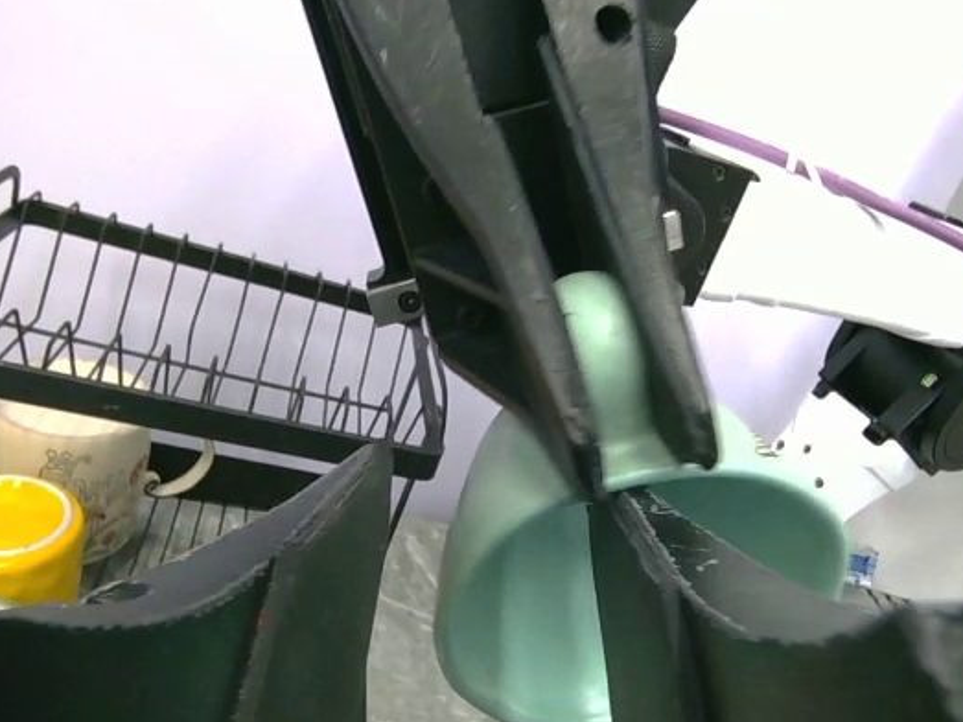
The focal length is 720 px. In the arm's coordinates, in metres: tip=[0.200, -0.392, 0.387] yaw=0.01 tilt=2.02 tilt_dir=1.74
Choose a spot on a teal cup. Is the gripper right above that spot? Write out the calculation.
Teal cup: pixel (538, 651)
Where the gripper would land: (488, 463)
Error right in the picture ≈ 0.027 m
Error up in the picture ≈ -0.002 m
Picture right, in the arm's axes = (cos(yaw), sin(yaw)) = (cos(0.01), sin(0.01)) = (1.000, 0.010)
Picture up, in the arm's axes = (-sin(yaw), cos(yaw)) = (-0.010, 1.000)
Move = error right × picture right + error up × picture up = 0.027 × (1.000, 0.010) + (-0.002) × (-0.010, 1.000) = (0.027, -0.002) m
Goal = tip + move = (0.200, -0.392) + (0.027, -0.002) = (0.227, -0.394) m
Distance to move = √(0.027² + (-0.002)²) = 0.027 m
Lined up (within 0.02 m)? 0.027 ≥ 0.02, so no
